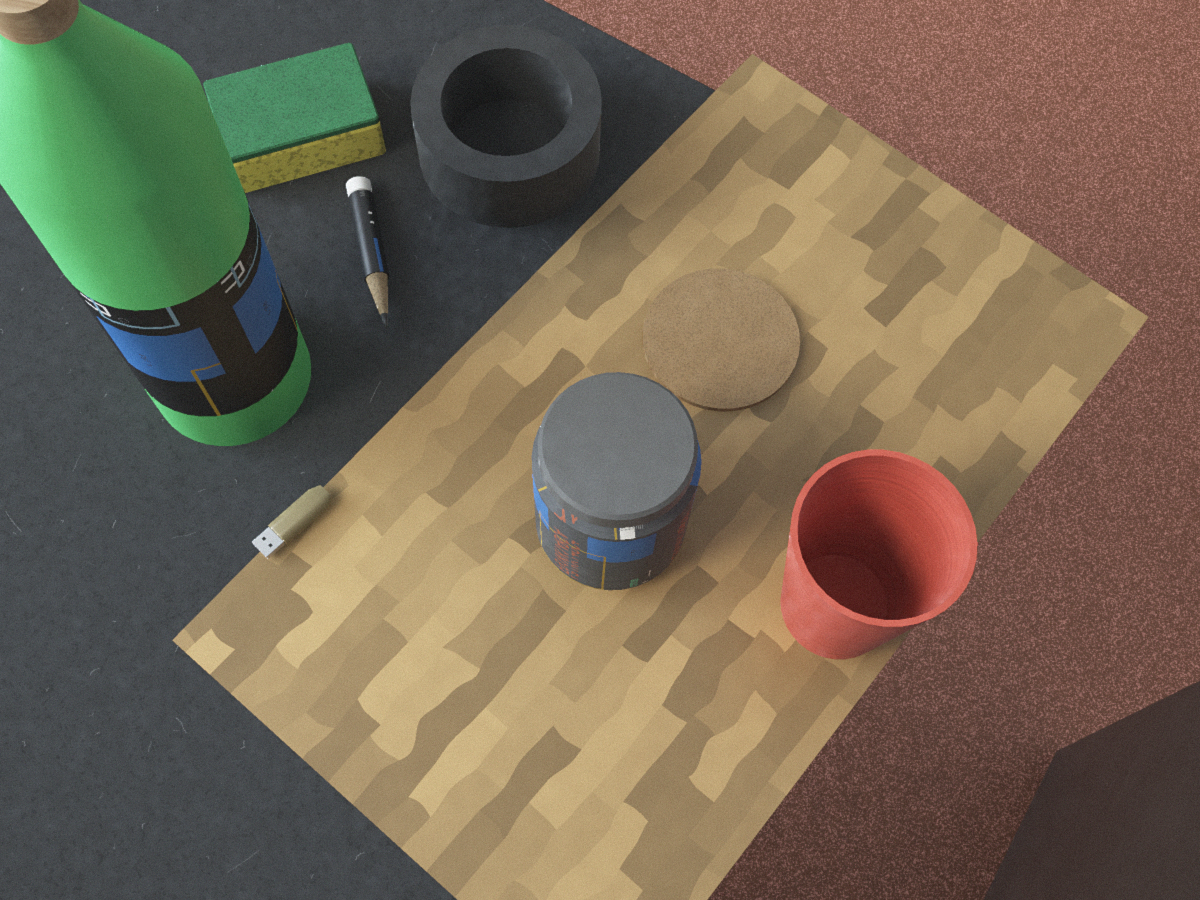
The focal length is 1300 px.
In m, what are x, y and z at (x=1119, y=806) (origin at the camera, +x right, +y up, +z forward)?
(0.452, -0.311, 1.135)

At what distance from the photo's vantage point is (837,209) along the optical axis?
78.5cm

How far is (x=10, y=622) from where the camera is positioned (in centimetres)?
67.8

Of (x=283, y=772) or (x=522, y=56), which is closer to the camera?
(x=283, y=772)

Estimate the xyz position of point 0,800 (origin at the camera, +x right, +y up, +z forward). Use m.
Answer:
(-0.296, -0.173, 0.643)

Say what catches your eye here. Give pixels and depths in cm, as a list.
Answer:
- cup (873, 552): 68.0 cm
- plug (293, 521): 69.1 cm

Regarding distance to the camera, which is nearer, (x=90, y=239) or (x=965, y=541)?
(x=90, y=239)

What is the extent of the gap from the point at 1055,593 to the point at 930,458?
0.885m

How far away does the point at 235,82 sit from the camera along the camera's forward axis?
2.517ft

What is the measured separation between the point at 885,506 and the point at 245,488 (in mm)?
340

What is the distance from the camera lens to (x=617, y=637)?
681 millimetres

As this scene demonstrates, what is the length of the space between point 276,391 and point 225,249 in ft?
0.436

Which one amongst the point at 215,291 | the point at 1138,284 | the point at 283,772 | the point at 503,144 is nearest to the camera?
the point at 215,291

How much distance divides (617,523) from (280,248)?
0.301 metres

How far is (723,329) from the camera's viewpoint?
0.748 m

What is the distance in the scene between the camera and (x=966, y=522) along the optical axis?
0.590 m

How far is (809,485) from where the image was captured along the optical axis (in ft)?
1.949

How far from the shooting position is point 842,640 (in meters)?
0.623
